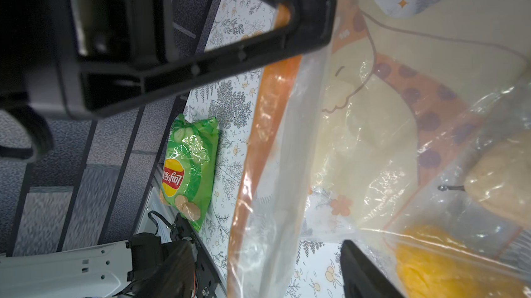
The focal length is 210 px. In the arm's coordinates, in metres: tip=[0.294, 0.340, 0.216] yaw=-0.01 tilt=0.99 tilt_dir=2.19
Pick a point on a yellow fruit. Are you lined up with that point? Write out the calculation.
Yellow fruit: at (455, 287)
Going straight down, the gripper lands at: (380, 220)
Error right in the picture ≈ 0.055 m
Error up in the picture ≈ -0.045 m
Picture right, in the arm's axes = (cos(yaw), sin(yaw)) = (cos(-0.01), sin(-0.01)) = (1.000, -0.010)
Picture up, in the arm's axes = (-sin(yaw), cos(yaw)) = (0.010, 1.000)
Move = error right × picture right + error up × picture up = 0.055 × (1.000, -0.010) + (-0.045) × (0.010, 1.000) = (0.055, -0.046) m
New position = tip + move = (0.294, 0.340) + (0.055, -0.046) = (0.349, 0.294) m
Distance to move = √(0.055² + (-0.046)²) = 0.072 m
Lined up (within 0.02 m)? 0.072 ≥ 0.02, so no
